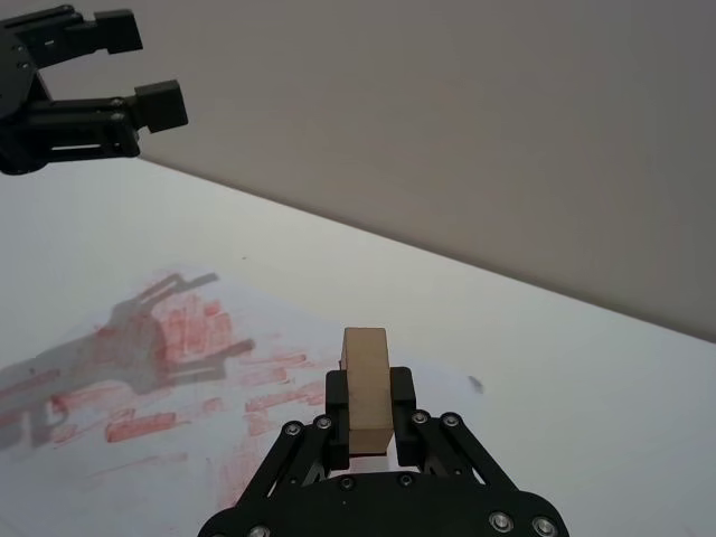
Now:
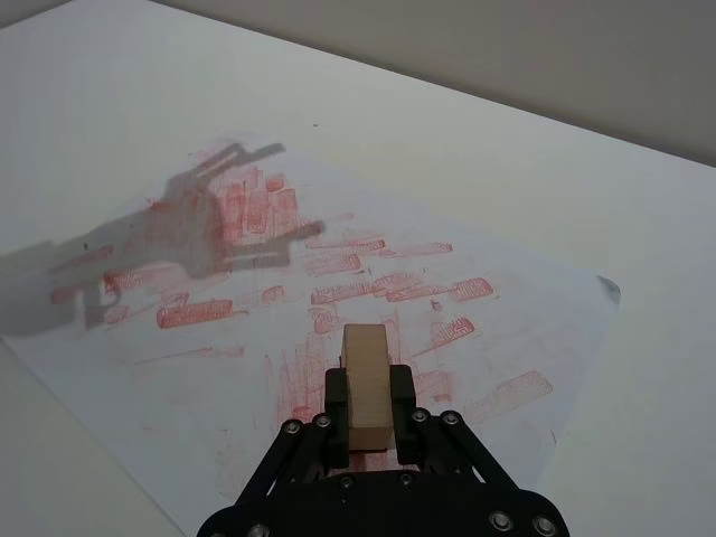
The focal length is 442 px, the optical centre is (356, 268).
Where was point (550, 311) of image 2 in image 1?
[435, 404]
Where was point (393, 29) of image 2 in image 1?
[308, 183]
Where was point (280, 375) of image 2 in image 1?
[220, 475]
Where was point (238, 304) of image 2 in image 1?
[181, 416]
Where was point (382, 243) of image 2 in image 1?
[303, 357]
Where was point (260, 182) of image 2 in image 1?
[198, 308]
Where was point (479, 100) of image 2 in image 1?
[376, 238]
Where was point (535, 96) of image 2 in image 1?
[418, 236]
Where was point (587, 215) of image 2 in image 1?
[459, 328]
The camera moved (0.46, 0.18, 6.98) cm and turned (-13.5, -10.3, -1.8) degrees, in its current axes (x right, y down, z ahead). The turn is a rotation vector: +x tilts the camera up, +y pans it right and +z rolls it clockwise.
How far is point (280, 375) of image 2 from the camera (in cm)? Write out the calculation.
Same point in image 1: (220, 475)
Lens distortion: small
Without the rotation = (220, 475) rotated by (13.5, 10.3, 1.8) degrees = (306, 351)
Parallax in x = 306 - 280 = 26 px
Pixels from centre = 306 - 356 = -50 px
Depth = (focal length * move right - pixels from centre * move ahead) / parallax = (442 * 0.46 - (-50) * 6.98) / 26 = (203.32 - (-349)) / 26 = 552.32 / 26 = 21.2 cm
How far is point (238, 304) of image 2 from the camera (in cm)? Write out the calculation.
Same point in image 1: (181, 416)
Lens distortion: small
Without the rotation = (181, 416) rotated by (13.5, 10.3, 1.8) degrees = (271, 298)
Parallax in x = 271 - 238 = 33 px
Pixels from centre = 271 - 356 = -85 px
Depth = (focal length * move right - pixels from centre * move ahead) / parallax = (442 * 0.46 - (-85) * 6.98) / 33 = (203.32 - (-593.3)) / 33 = 796.62 / 33 = 24.1 cm
